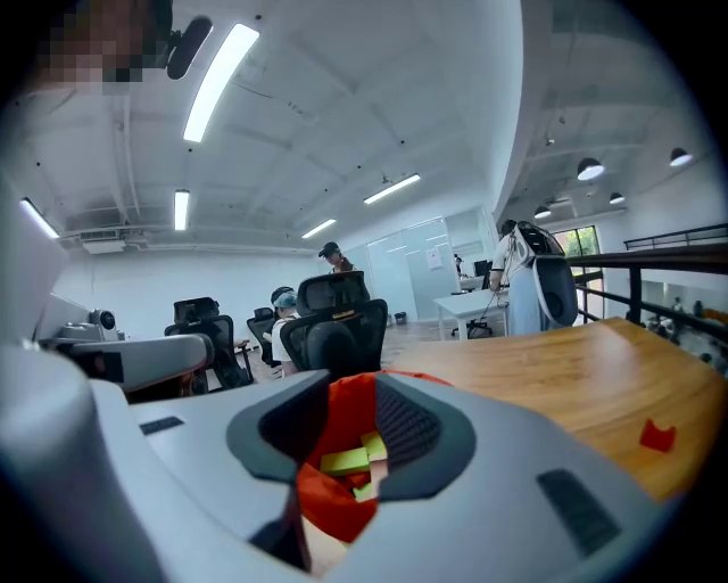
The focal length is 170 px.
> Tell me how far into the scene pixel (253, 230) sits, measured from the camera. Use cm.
Approx. 404.9 centimeters.
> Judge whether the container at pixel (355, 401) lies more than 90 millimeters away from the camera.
Yep.
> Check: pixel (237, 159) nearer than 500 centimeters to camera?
Yep.
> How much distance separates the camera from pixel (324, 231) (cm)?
Approx. 564.6 centimeters.
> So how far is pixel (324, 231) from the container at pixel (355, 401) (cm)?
Approx. 593.0 centimeters.
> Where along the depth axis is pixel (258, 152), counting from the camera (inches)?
Approx. 89.7 inches.
